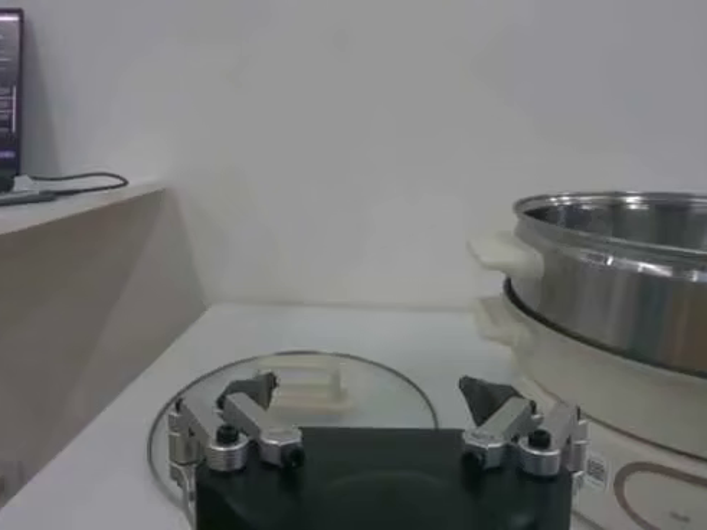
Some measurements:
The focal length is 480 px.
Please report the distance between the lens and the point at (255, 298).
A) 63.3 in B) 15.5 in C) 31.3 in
C) 31.3 in
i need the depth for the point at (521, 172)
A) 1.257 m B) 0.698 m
B) 0.698 m
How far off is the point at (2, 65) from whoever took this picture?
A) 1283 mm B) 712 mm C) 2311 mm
B) 712 mm
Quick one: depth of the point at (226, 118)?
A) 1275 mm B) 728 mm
B) 728 mm
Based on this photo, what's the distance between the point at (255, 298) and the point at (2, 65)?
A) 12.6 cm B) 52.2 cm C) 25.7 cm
B) 52.2 cm
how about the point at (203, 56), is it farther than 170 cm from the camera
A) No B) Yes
A) No
